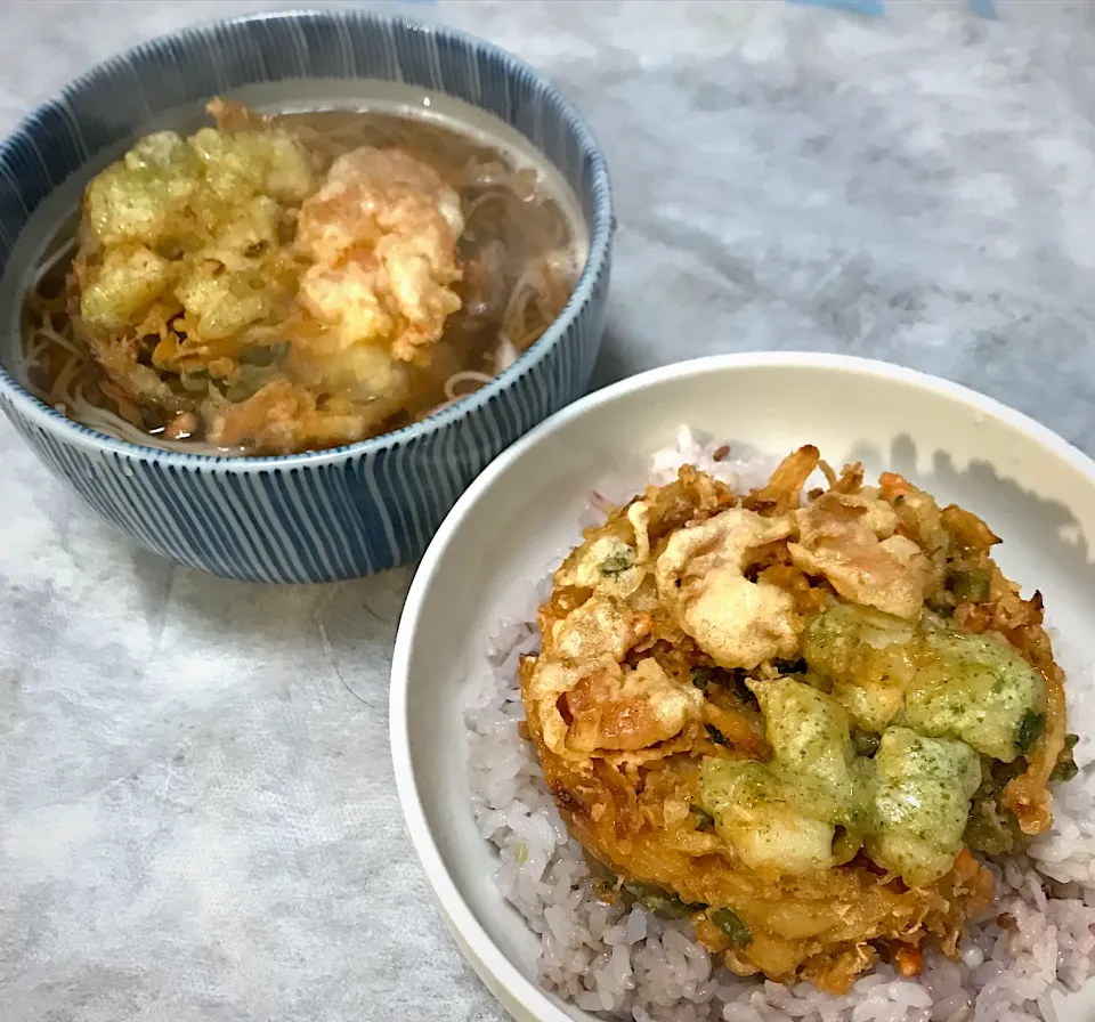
closer: the tempura on rice or the surface at [522, 626] = The tempura on rice
point-to-point distance the tempura on rice seen at [799, 716]–the surface at [995, 350] = 187 mm
point-to-point distance the surface at [326, 196]–the surface at [167, 75] = 62 mm
